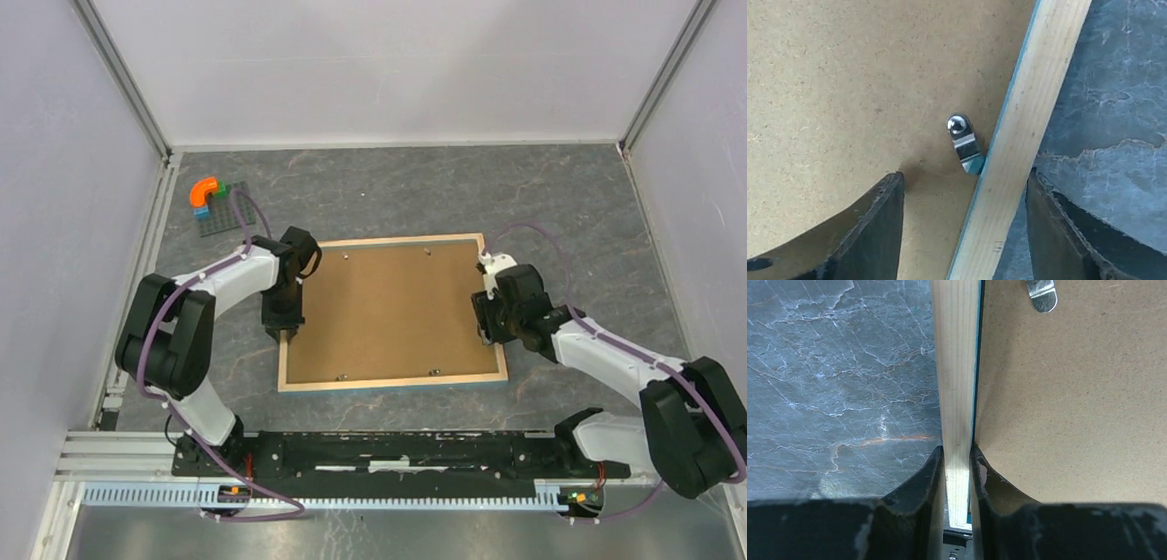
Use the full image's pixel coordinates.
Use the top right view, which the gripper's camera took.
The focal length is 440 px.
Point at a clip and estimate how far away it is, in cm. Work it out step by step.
Position in the image: (963, 140)
Opposite edges: (954, 114), (979, 174)
Size in the image = sqrt((979 - 954)**2 + (174 - 114)**2) = 65 px
Real size ~ 2.3 cm
Distance from the camera = focal length * real size / size in the image = 440 * 2.3 / 65 = 15.6 cm
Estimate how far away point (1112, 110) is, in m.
0.156
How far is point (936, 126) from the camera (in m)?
0.155
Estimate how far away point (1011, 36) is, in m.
0.147
